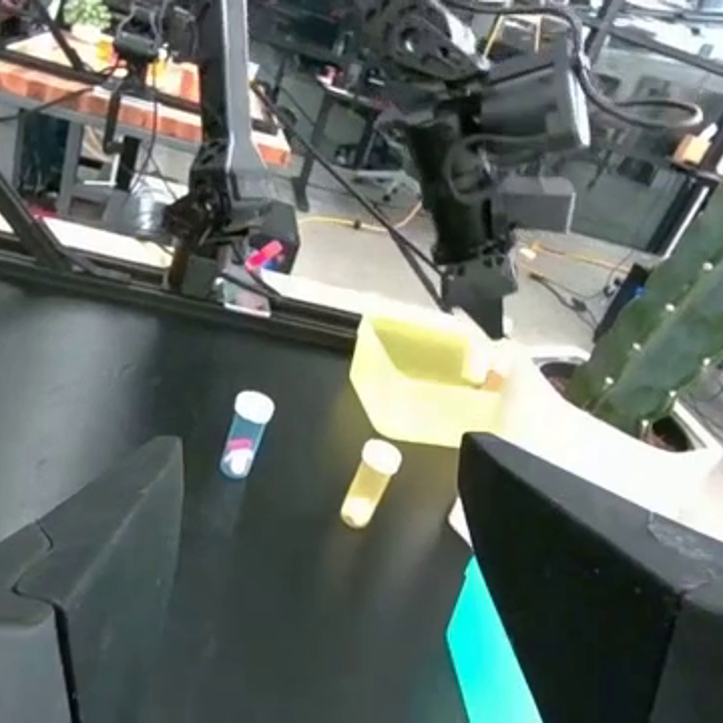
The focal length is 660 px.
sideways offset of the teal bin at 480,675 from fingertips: Right by 100 millimetres
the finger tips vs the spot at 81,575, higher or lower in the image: Higher
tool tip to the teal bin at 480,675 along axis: 170 millimetres
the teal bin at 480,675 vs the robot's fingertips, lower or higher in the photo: Lower
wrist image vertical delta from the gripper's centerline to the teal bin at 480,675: Down by 226 millimetres
